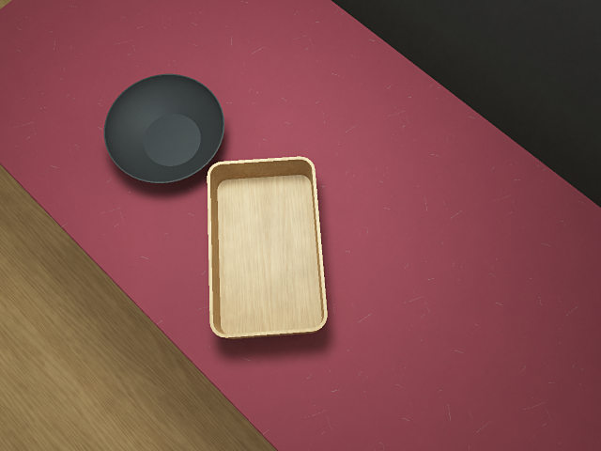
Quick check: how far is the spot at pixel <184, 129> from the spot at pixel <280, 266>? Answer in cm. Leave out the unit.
26.9

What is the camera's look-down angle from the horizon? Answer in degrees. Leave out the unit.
75

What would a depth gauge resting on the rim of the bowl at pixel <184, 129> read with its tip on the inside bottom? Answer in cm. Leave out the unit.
4.4

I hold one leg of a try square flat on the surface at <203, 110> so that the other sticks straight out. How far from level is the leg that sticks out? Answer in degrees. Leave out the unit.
50

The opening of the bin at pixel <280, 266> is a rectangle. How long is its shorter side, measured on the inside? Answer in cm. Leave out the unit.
14.4

